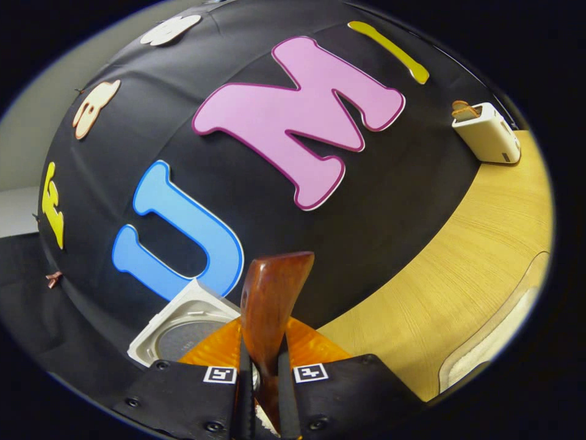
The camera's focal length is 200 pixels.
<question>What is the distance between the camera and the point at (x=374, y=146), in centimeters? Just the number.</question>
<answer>34.6</answer>
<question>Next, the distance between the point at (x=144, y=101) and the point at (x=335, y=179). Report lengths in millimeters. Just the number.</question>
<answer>454</answer>
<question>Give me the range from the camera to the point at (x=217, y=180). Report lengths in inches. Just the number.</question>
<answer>12.7</answer>
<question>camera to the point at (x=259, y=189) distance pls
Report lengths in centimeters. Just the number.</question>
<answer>33.6</answer>
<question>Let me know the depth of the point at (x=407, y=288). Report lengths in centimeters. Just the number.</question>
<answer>44.0</answer>
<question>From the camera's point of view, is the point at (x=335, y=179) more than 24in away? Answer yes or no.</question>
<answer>No.</answer>
